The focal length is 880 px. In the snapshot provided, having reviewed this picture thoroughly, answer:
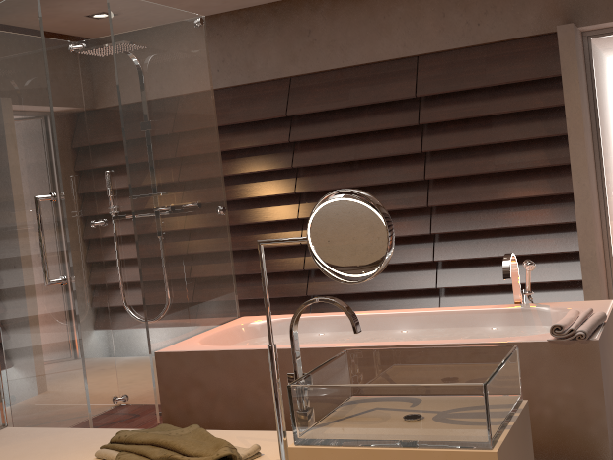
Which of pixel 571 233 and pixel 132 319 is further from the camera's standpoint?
pixel 571 233

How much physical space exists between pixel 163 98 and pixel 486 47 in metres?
2.51

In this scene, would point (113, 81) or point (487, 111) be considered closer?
point (113, 81)

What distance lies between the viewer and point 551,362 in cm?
340

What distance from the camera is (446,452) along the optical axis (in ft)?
5.44

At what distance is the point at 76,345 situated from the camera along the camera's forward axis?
12.6 ft

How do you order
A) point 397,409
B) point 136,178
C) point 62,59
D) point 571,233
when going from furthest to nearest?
point 571,233 → point 62,59 → point 136,178 → point 397,409

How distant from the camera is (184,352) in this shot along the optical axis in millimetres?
4066

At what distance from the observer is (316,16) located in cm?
629

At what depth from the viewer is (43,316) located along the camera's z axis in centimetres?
406

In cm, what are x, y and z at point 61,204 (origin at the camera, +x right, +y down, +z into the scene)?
(-106, -11, 380)

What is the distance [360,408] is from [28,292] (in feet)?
9.29

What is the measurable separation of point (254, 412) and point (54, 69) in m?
2.38

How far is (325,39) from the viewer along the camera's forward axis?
20.6 ft

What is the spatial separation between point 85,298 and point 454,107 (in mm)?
2727

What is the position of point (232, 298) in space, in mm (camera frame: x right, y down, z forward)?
(-414, 383, 4898)

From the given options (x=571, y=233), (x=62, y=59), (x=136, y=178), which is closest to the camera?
(x=136, y=178)

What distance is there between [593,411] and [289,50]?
384cm

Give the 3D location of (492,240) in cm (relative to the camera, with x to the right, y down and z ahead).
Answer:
(125, 7, 592)

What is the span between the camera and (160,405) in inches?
164

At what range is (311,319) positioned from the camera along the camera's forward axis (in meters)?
4.69

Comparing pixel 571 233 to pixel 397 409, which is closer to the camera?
pixel 397 409

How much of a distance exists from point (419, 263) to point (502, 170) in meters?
0.89
